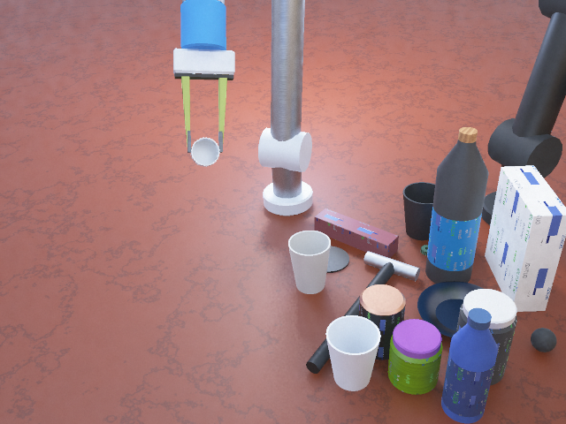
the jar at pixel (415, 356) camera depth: 84.9 centimetres.
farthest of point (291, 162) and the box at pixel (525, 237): Point (291, 162).
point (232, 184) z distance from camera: 147.3 centimetres.
